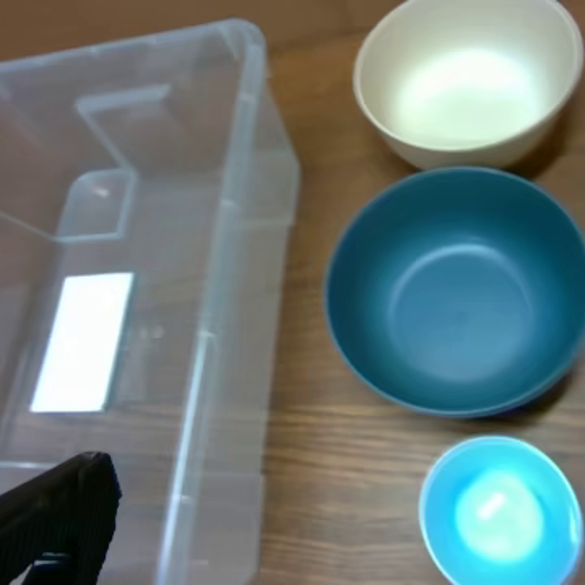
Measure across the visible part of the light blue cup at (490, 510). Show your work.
Real span ≈ 8.9 cm
Opposite edges: (420, 510), (580, 510)
Span in pixels = 580 - 420 = 160 px
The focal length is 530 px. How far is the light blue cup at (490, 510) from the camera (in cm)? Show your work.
Distance = focal length · real span / span in pixels = 530 · 8.9 / 160 = 29.5 cm
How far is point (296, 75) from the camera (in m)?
0.521
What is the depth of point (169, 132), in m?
0.453
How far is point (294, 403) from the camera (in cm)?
39.0
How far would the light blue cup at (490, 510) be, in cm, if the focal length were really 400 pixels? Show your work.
Distance = focal length · real span / span in pixels = 400 · 8.9 / 160 = 22.2 cm
